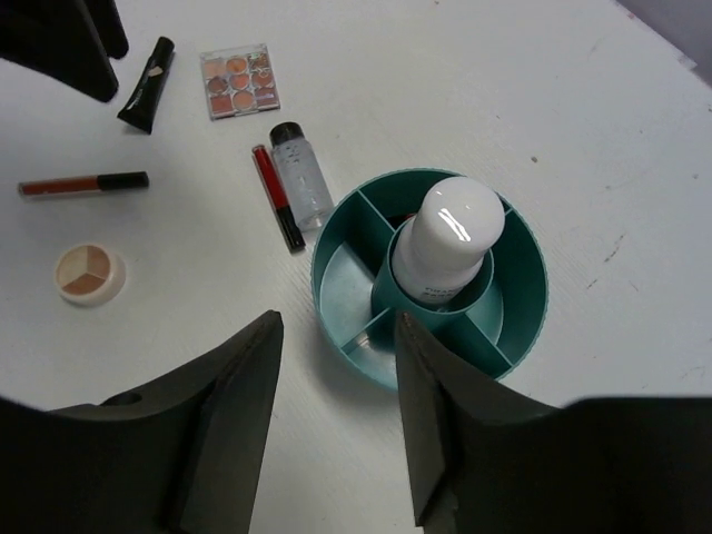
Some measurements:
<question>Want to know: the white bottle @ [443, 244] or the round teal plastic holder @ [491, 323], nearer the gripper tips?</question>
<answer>the white bottle</answer>
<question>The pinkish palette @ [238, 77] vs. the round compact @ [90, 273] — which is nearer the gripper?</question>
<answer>the round compact</answer>
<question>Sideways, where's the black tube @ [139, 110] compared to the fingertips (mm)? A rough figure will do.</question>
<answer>190mm left</answer>
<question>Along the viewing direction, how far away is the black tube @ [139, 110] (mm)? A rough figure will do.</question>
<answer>387mm</answer>
